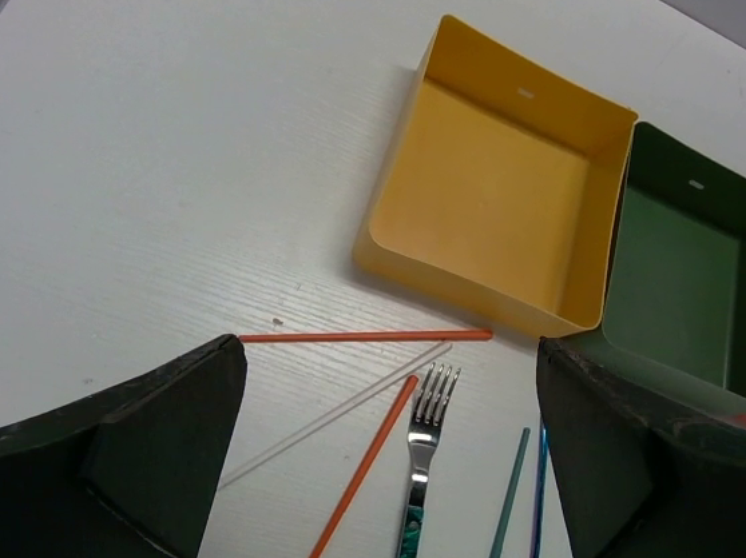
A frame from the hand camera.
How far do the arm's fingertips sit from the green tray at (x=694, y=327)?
0.427 m
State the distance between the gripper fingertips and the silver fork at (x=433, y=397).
0.247 m
